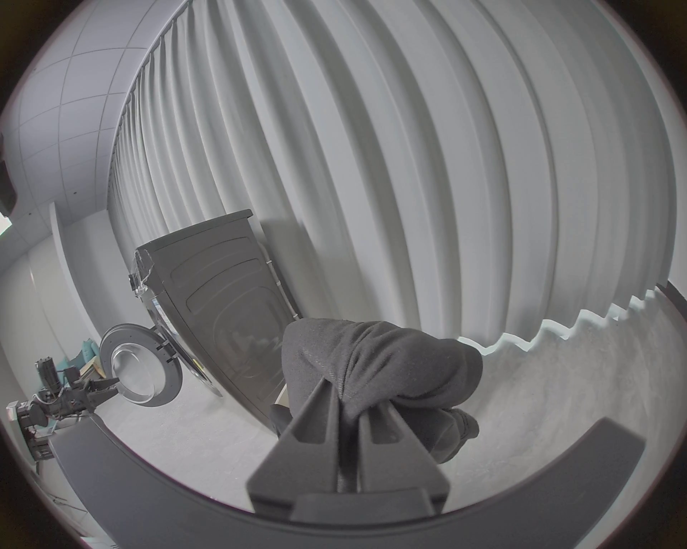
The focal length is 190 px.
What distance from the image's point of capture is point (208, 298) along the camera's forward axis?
45.9 cm

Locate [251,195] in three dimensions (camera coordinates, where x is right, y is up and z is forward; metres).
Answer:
(-0.403, 0.340, 0.714)

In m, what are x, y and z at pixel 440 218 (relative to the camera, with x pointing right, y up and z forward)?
(0.308, 0.179, 0.545)

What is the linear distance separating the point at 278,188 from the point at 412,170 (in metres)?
0.548

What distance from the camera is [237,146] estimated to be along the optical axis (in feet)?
2.053

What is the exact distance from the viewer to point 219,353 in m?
0.456

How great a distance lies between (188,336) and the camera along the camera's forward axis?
15.21 inches

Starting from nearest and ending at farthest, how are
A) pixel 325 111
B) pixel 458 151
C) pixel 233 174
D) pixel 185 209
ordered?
pixel 458 151
pixel 325 111
pixel 233 174
pixel 185 209

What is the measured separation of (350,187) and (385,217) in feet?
0.530

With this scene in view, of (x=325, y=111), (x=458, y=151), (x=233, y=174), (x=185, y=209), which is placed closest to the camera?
(x=458, y=151)

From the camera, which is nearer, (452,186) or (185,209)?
(452,186)

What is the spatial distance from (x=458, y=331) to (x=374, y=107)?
0.942 meters

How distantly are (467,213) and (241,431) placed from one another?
4.378ft

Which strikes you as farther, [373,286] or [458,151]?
[373,286]

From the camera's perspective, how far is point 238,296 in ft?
1.809

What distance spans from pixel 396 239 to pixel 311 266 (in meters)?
0.411

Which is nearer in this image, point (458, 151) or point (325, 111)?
point (458, 151)

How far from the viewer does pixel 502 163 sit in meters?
0.422

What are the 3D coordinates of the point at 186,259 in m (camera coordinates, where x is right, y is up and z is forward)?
(-0.434, 0.039, 0.412)

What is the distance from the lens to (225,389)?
1.456 feet

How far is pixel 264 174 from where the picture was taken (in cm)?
70.0

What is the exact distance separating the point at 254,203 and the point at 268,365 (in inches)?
25.96

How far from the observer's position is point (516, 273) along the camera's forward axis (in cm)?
54.5
